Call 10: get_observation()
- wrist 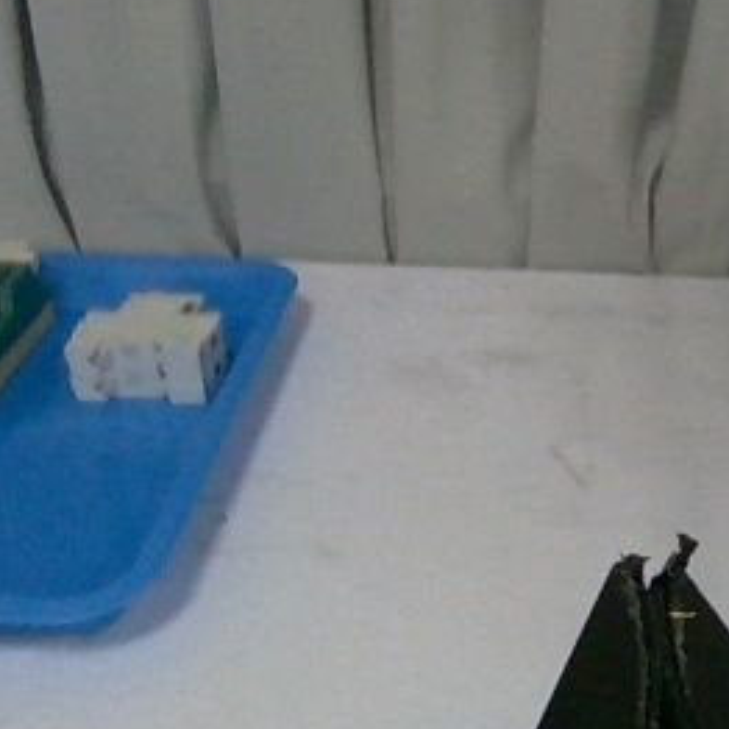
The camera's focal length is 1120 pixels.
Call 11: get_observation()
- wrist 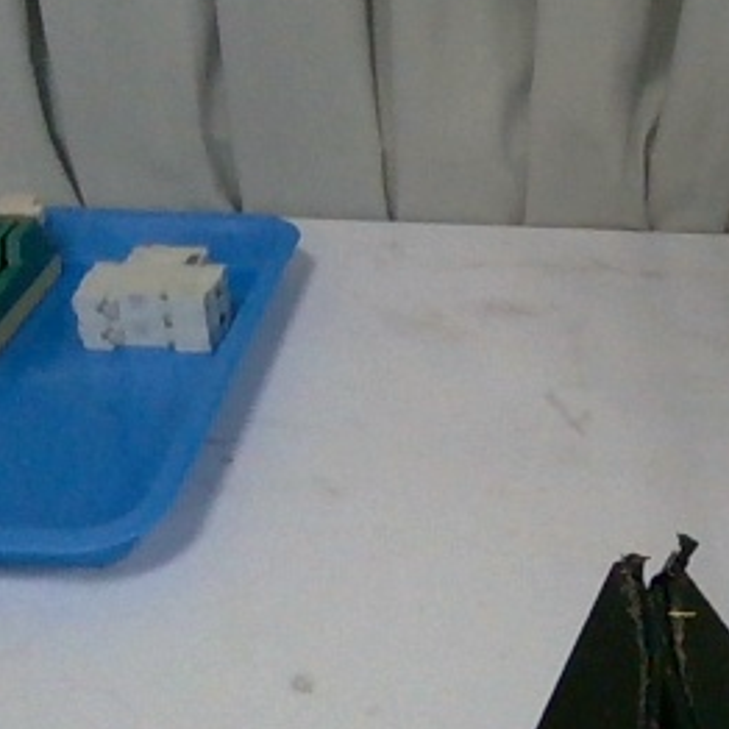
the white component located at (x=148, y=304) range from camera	620 mm
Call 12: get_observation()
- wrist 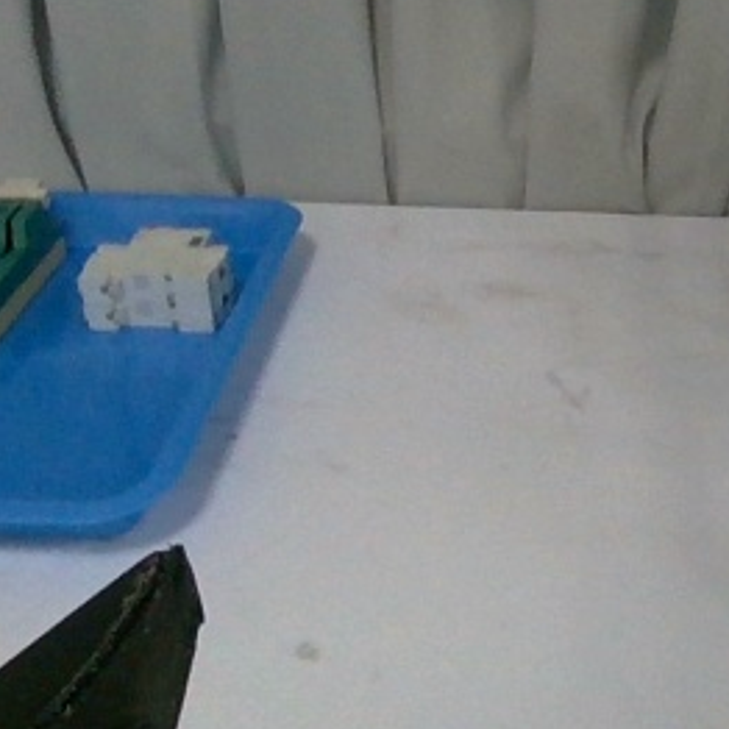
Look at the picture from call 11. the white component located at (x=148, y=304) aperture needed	85 mm
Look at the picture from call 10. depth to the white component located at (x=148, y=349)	604 mm
